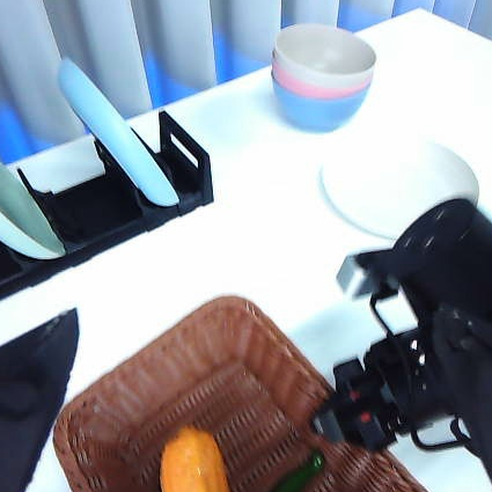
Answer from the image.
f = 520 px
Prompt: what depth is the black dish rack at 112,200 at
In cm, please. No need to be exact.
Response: About 66 centimetres

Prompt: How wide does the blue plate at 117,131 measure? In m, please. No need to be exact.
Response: About 0.03 metres

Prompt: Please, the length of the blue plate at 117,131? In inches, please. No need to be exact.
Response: About 8 inches

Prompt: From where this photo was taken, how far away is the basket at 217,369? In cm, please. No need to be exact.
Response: About 51 centimetres

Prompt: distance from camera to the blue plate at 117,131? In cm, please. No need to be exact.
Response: About 52 centimetres

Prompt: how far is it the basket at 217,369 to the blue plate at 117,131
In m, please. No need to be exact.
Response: About 0.25 metres

